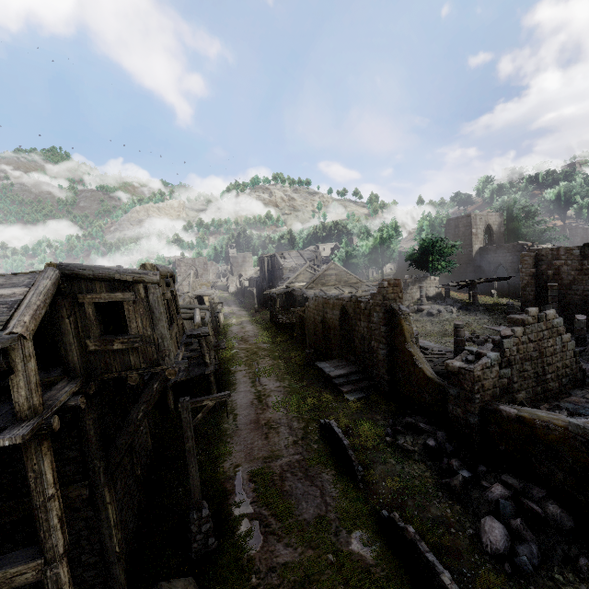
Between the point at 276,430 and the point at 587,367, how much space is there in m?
17.5

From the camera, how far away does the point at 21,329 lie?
5598 mm

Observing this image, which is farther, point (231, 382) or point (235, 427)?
point (231, 382)

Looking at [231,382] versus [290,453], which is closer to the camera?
[290,453]

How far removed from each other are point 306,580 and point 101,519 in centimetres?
578

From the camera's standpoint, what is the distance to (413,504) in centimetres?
1027

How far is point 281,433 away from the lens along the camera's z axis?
1434 cm

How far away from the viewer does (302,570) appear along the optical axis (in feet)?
27.2

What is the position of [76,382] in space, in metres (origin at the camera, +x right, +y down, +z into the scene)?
(-5.37, 2.17, 7.27)

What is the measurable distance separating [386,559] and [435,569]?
1463 millimetres

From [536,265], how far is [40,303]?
34394mm

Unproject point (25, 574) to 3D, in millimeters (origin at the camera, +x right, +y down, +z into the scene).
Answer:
(-5138, 5349, 5621)

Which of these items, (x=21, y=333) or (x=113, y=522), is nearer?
(x=21, y=333)

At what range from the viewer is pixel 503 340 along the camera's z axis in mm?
12297

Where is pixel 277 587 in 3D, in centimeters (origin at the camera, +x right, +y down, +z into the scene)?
(-46, 785, 789)

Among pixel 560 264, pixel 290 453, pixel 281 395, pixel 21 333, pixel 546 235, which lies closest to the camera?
pixel 21 333

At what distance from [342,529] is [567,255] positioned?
28509mm

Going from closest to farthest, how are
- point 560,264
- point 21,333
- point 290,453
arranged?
point 21,333, point 290,453, point 560,264

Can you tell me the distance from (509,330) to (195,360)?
17312 mm

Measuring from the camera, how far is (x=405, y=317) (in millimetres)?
15828

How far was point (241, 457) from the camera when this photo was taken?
12844 millimetres

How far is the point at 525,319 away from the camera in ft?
41.2

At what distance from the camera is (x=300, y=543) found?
8945mm
